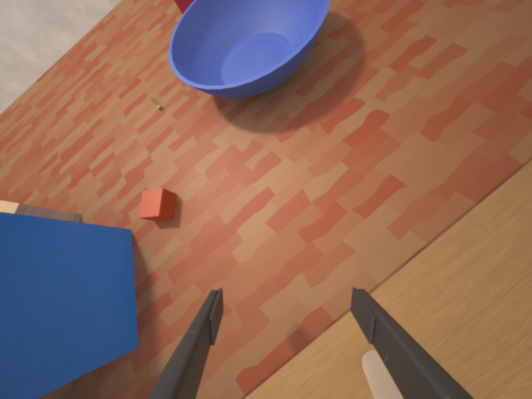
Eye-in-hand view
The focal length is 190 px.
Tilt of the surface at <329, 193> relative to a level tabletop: 0°
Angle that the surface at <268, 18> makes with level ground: 42°
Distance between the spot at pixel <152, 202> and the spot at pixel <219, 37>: 0.175 m
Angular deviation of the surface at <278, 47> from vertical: 90°
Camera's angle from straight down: 23°
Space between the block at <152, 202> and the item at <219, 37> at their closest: 0.082 m
